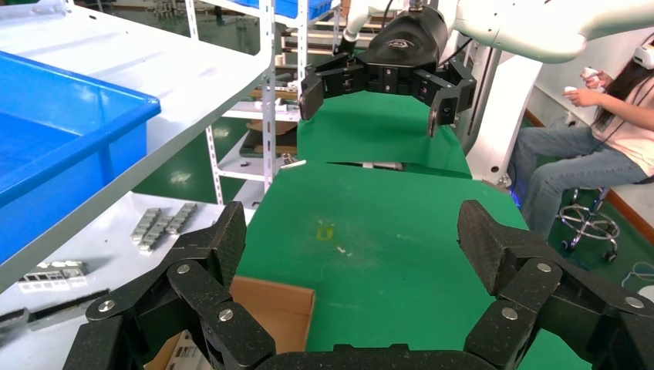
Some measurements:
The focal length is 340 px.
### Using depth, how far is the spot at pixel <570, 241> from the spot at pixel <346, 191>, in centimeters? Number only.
177.0

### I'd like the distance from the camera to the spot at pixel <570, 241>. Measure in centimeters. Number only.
192.5

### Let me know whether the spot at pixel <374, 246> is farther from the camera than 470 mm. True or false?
true

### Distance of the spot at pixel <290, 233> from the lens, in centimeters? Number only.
69.1

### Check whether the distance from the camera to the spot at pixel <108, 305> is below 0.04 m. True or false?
false

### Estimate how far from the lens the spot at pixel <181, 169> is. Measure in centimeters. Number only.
231.9

